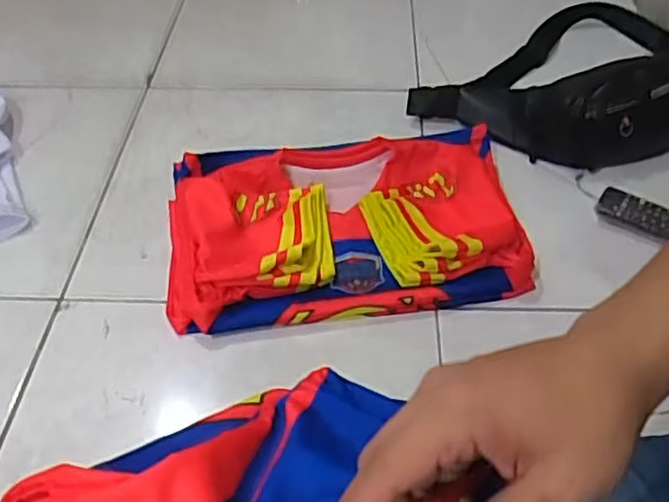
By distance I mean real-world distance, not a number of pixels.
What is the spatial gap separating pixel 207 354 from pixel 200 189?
201 millimetres

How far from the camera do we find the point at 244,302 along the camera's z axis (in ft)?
2.256

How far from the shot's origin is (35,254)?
0.783 metres

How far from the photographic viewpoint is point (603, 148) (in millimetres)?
794

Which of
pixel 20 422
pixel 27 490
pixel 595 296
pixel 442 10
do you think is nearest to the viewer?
pixel 27 490

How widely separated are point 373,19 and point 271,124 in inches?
12.97

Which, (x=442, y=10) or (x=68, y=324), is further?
(x=442, y=10)

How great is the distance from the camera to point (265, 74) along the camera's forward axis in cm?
109.2

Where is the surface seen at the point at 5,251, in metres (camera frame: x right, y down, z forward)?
(-0.373, 0.000, 0.769)

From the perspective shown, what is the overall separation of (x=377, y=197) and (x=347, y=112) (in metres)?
0.206

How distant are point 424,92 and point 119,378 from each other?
0.530 metres

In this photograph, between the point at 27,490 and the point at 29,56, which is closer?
the point at 27,490

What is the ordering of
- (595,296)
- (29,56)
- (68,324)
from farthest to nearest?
(29,56), (595,296), (68,324)

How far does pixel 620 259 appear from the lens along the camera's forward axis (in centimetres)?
78.0

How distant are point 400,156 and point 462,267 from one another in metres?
0.170

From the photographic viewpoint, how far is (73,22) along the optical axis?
1.211m

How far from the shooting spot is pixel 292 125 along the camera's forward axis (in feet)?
2.984

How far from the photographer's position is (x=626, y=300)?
329mm

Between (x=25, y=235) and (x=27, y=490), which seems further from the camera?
(x=25, y=235)

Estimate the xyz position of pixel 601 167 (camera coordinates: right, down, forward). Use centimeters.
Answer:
(32.2, -10.1, 81.0)

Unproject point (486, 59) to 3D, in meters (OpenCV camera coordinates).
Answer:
(0.258, -0.324, 1.133)

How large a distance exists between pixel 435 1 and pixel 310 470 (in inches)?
37.24

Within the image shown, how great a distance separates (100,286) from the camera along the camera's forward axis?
0.732 m
